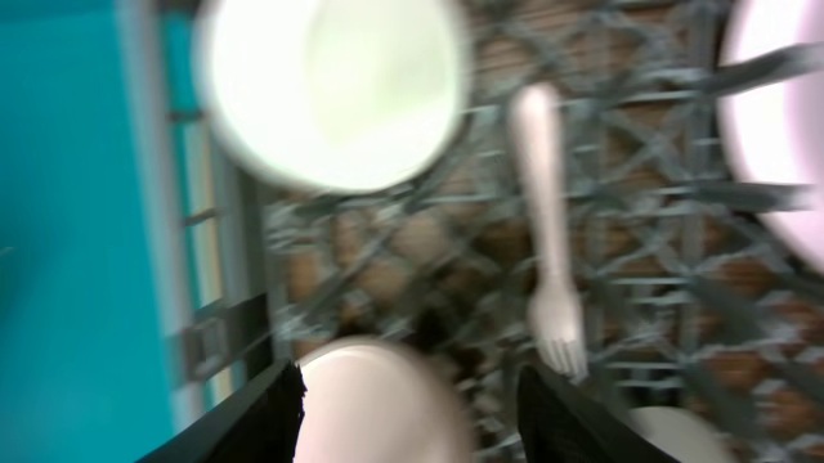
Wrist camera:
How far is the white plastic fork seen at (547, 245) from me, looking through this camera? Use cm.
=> It's roughly 24.9 centimeters from the lens.
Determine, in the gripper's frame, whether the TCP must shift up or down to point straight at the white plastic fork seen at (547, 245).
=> It's down.
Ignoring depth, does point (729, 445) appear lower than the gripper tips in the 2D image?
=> Yes.
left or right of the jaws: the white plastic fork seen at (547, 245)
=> Confirmed: right.
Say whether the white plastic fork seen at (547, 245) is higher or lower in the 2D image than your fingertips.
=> In the 2D image, the white plastic fork seen at (547, 245) appears higher than the fingertips.
